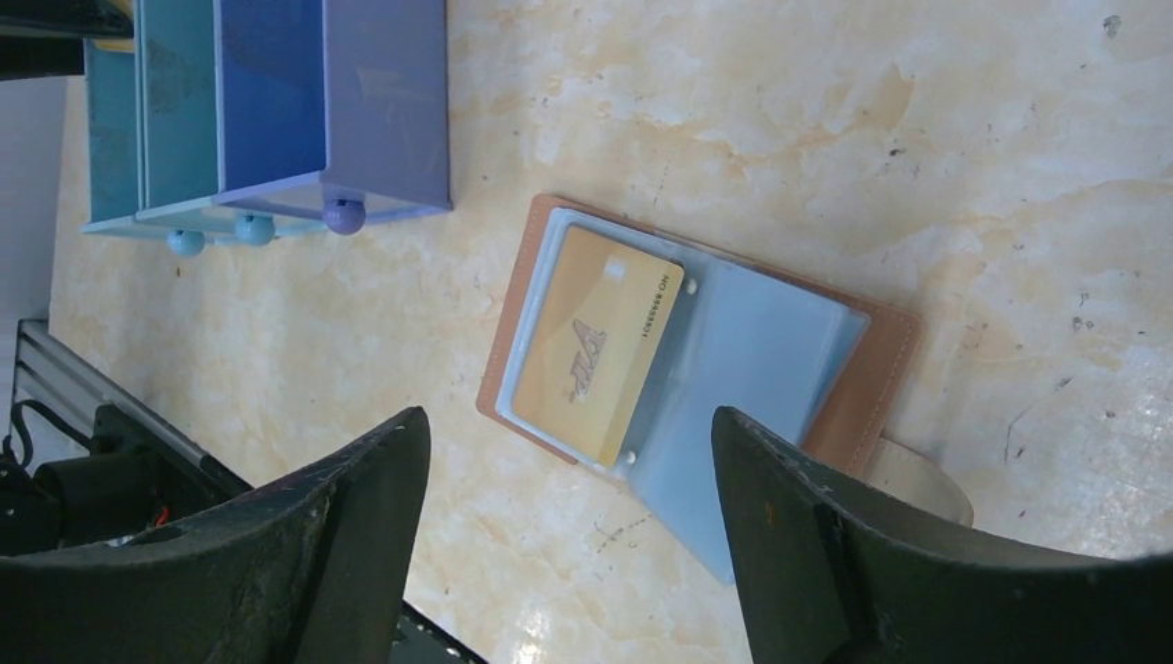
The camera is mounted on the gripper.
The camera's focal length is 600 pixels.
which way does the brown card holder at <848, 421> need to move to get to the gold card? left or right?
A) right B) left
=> B
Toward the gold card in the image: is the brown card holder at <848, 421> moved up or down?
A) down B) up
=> B
